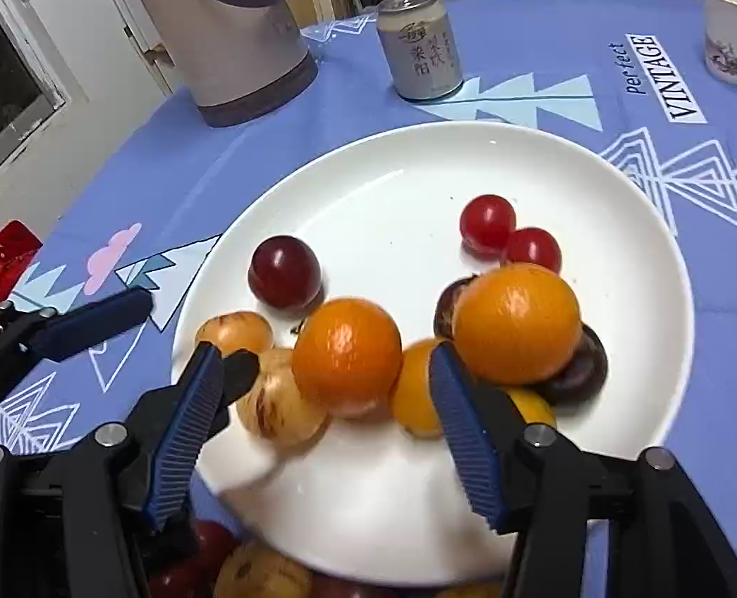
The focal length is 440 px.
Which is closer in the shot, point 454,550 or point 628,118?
point 454,550

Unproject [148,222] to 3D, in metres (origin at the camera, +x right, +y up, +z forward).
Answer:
(-0.211, 0.070, 0.374)

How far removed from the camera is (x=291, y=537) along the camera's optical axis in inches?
5.74

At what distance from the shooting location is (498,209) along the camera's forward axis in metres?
0.213

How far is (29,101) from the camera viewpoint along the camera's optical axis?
99.5 centimetres

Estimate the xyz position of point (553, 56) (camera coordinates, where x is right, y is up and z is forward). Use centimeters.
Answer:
(18.8, 22.8, 34.7)

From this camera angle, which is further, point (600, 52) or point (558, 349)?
point (600, 52)

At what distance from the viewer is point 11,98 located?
3.075ft

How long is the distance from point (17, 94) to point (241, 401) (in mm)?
1506

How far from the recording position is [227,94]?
16.60 inches

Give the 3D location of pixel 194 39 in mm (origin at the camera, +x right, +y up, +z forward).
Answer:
(-180, 269, 367)

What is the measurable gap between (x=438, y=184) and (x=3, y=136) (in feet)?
4.632

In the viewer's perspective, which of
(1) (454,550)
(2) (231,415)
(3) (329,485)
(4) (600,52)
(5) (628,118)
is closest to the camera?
(1) (454,550)

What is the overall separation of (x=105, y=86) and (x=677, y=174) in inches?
61.14

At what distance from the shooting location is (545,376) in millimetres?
145

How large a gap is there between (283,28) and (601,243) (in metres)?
0.396

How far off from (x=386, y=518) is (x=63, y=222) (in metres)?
0.484

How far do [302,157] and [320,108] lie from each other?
0.083m

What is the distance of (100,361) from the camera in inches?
10.92

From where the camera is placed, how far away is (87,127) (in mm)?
1119

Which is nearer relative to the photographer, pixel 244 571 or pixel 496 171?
pixel 244 571

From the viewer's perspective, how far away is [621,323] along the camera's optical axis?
0.592 ft

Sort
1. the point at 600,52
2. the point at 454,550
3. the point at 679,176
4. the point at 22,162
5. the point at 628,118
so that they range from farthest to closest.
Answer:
the point at 22,162 > the point at 600,52 > the point at 628,118 > the point at 679,176 > the point at 454,550
